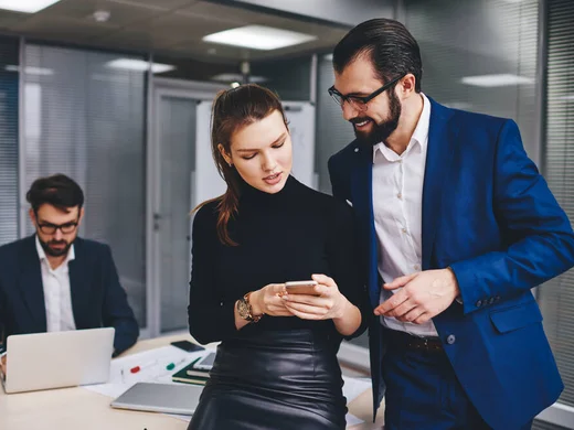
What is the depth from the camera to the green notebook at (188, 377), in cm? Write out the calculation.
Edge pixels: (171, 376), (207, 376)
Real size across the view ≈ 13.3 cm
Size in the image = 207 - 171 = 36 px
Focal length ≈ 580 px
Depth = focal length * real size / size in the image = 580 * 13.3 / 36 = 214.3 cm
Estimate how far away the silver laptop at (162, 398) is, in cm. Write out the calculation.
Edge pixels: (114, 399), (196, 407)
Real size across the view ≈ 27.4 cm
Size in the image = sqrt((196 - 114)^2 + (407 - 399)^2) = 82 px
Depth = focal length * real size / size in the image = 580 * 27.4 / 82 = 193.8 cm
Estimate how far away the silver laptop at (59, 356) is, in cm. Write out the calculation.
Edge pixels: (6, 364), (112, 356)
Real size across the view ≈ 37.1 cm
Size in the image = sqrt((112 - 6)^2 + (364 - 356)^2) = 106 px
Depth = focal length * real size / size in the image = 580 * 37.1 / 106 = 203.0 cm
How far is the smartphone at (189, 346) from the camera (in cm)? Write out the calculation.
Edge pixels: (170, 343), (205, 348)
Real size across the view ≈ 15.9 cm
Size in the image = sqrt((205 - 170)^2 + (348 - 343)^2) = 35 px
Depth = focal length * real size / size in the image = 580 * 15.9 / 35 = 263.5 cm
